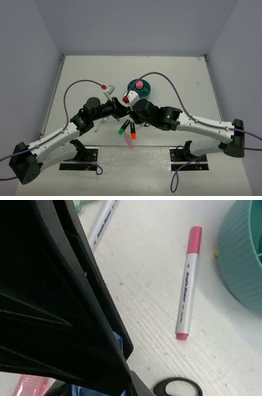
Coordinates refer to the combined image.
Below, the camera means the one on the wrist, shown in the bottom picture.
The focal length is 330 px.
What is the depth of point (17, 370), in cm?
11.7
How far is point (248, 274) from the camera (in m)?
0.28
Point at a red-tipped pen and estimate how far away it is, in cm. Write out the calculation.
Position in the image: (188, 282)
Edges: (181, 339), (196, 226)
Apparent size = √((196 - 181)² + (339 - 226)²) = 114 px
Physical size ≈ 12.2 cm
Distance from the camera = focal length × physical size / apparent size = 330 × 12.2 / 114 = 35.3 cm
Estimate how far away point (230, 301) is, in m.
0.35
